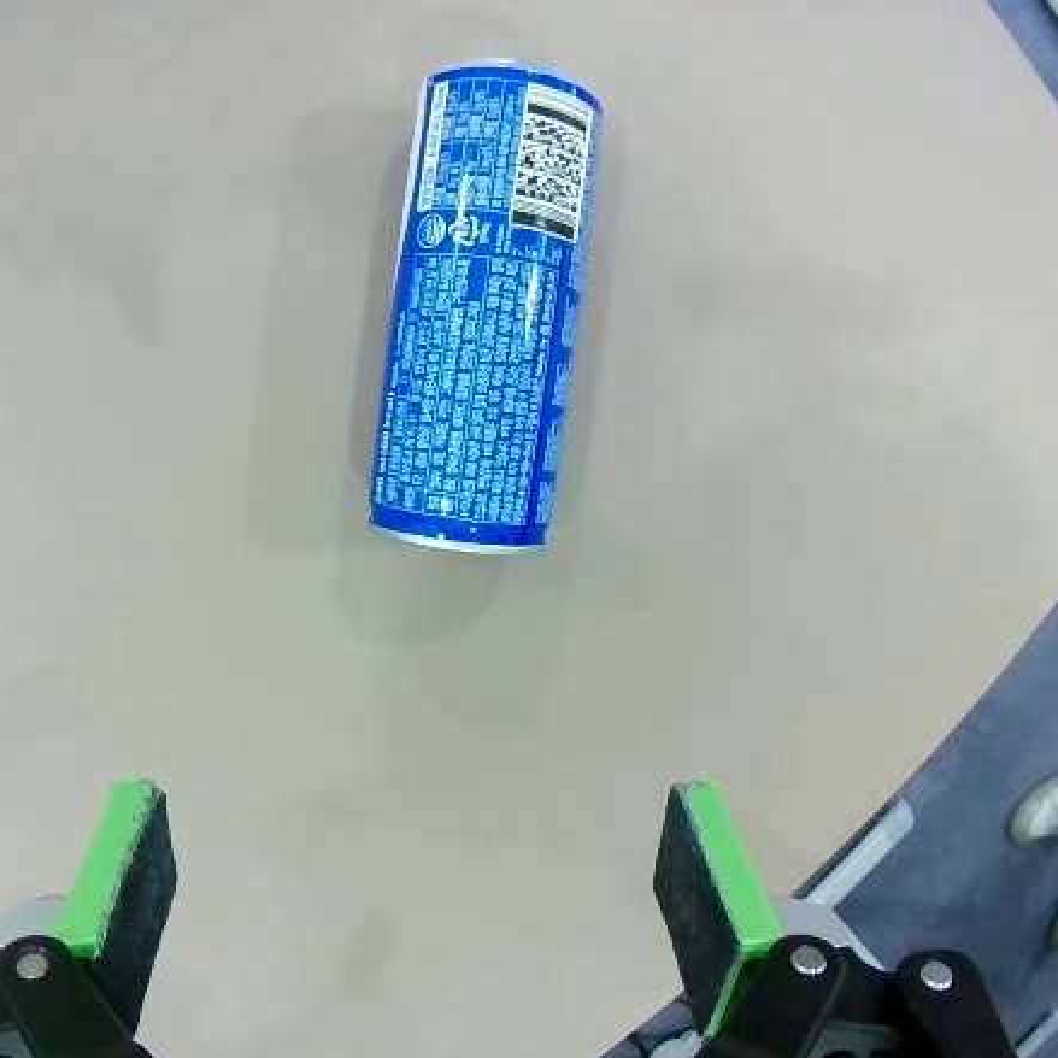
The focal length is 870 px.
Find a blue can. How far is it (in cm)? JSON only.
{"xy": [504, 145], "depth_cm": 20.7}
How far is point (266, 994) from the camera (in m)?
0.317
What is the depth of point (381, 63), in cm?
24.6
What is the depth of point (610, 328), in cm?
27.5
